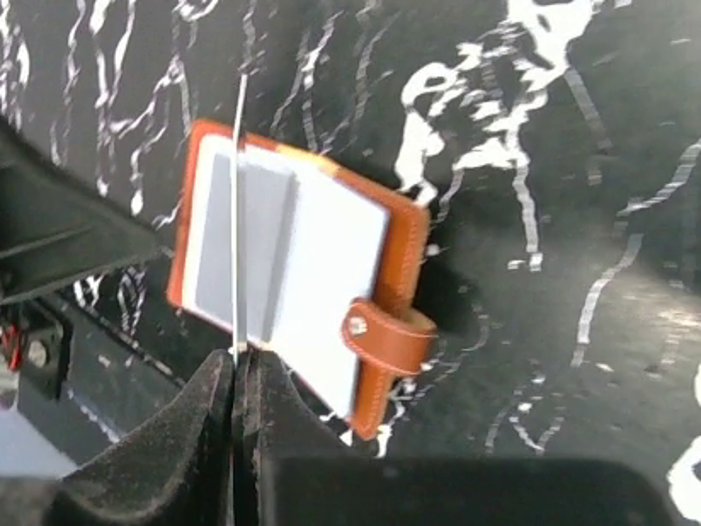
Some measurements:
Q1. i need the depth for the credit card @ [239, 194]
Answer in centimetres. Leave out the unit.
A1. 32.5

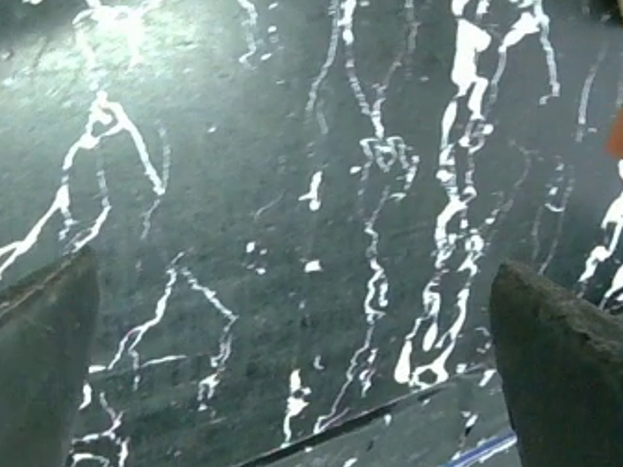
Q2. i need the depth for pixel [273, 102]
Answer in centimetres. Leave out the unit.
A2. 24.4

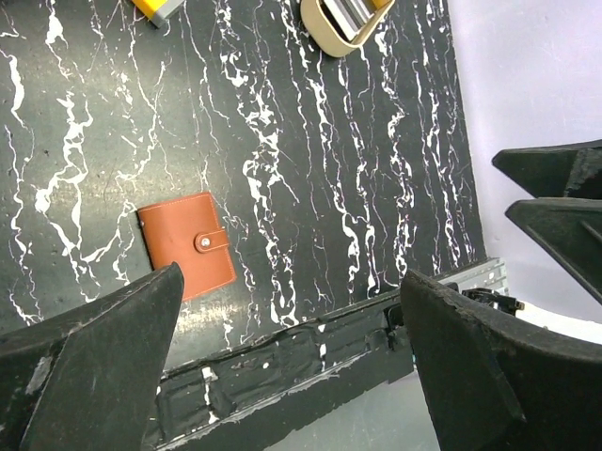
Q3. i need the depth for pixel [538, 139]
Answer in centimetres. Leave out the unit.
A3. 69.7

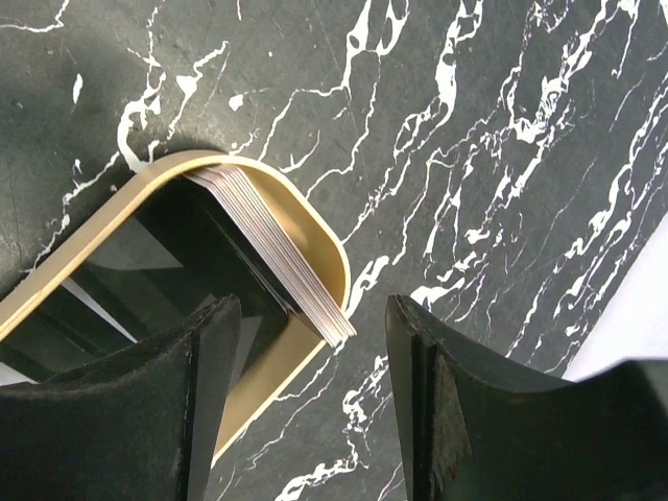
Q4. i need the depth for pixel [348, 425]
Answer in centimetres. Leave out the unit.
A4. 27.8

